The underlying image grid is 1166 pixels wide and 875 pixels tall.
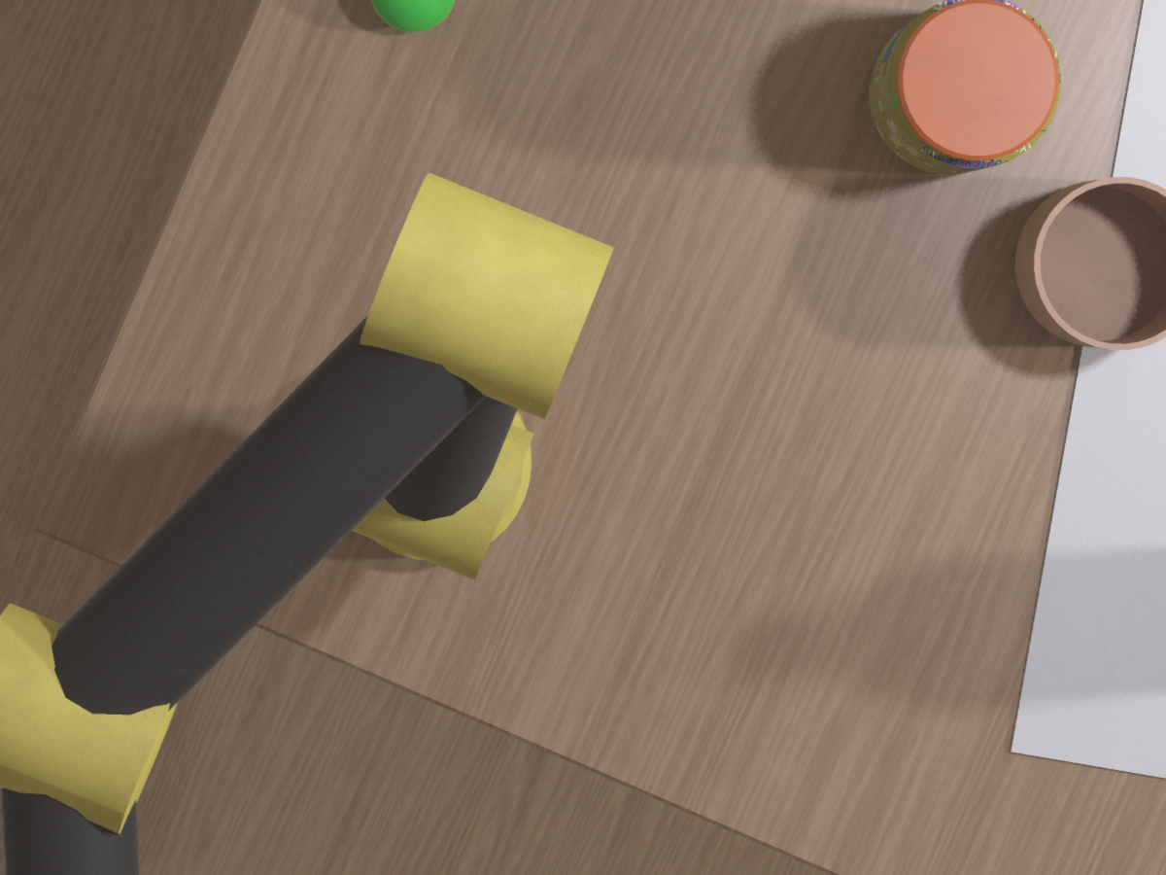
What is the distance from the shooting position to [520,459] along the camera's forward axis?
1.833 metres

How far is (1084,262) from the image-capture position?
199.2 cm

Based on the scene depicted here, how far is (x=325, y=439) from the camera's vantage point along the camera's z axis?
1.594m

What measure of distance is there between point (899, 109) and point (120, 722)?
481 millimetres

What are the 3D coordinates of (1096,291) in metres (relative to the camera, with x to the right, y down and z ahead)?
(0.254, -0.072, 1.993)

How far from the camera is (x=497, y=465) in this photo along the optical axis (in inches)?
71.99

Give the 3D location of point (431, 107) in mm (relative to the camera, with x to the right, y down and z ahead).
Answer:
(-75, -164, 1995)

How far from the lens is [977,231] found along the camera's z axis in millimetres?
1998

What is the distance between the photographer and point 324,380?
1.599m

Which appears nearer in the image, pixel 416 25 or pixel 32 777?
pixel 32 777

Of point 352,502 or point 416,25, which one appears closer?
point 352,502

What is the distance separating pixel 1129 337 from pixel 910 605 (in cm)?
17.2

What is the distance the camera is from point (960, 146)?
72.79 inches

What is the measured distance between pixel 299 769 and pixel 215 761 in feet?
0.190

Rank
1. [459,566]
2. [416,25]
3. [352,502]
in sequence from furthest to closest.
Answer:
1. [416,25]
2. [459,566]
3. [352,502]

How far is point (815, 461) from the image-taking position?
2003mm

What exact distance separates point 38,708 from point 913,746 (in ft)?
1.744

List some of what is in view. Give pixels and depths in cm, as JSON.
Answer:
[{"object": "jar", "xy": [965, 87], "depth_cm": 184.8}]
